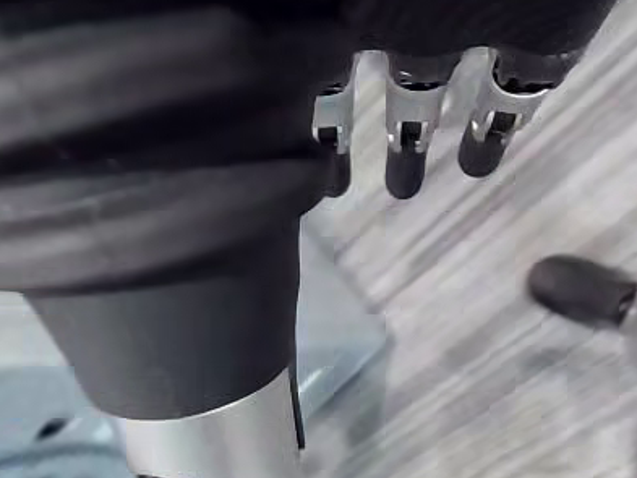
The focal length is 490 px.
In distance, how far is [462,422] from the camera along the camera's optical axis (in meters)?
0.605

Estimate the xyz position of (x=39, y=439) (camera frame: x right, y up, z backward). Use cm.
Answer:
(-16.3, -11.7, -27.3)

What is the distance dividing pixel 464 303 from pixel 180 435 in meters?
0.607

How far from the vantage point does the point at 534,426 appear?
56.6 cm

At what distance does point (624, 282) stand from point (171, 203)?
1.982 feet

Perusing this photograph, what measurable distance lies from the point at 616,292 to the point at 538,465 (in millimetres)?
224

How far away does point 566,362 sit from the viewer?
563 millimetres

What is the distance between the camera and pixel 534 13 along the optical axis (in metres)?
0.080

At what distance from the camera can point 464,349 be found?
2.029 feet

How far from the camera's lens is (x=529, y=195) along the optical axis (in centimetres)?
61.2

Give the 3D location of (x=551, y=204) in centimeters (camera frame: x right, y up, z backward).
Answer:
(28.1, 3.9, -59.9)

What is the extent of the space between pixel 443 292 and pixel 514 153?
0.634 ft

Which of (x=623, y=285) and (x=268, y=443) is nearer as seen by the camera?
(x=268, y=443)

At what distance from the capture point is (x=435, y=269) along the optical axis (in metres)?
0.652

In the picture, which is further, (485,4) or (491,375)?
(491,375)

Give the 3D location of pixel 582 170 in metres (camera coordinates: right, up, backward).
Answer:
(0.310, 0.078, -0.589)

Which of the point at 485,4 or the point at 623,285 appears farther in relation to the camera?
the point at 623,285

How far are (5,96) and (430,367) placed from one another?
0.644m

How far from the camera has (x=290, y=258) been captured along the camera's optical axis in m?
0.064

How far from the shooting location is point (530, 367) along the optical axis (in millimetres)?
579

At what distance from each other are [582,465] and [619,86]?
439 mm
